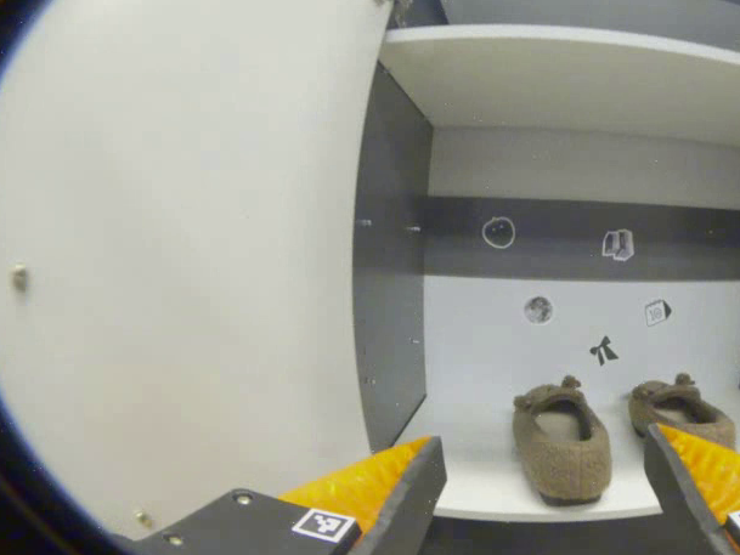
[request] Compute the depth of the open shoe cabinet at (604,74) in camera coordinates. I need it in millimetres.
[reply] 273
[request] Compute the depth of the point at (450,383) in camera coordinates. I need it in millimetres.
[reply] 559
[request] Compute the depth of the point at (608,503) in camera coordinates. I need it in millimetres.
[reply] 251
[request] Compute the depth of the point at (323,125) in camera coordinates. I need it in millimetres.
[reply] 223
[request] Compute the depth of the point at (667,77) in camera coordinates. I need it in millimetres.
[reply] 238
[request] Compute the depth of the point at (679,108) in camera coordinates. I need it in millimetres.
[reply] 295
